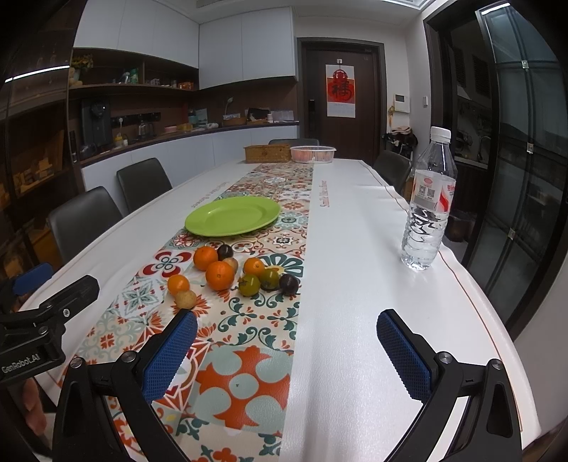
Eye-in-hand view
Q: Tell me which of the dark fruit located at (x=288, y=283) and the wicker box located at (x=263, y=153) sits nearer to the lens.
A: The dark fruit
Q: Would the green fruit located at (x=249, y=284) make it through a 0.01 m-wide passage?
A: No
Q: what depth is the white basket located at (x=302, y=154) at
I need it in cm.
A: ~112.9 cm
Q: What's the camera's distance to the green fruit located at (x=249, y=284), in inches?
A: ~10.7 in
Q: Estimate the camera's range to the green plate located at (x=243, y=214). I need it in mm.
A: ~516 mm
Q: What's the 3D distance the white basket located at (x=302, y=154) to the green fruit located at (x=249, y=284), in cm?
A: ~102.2 cm
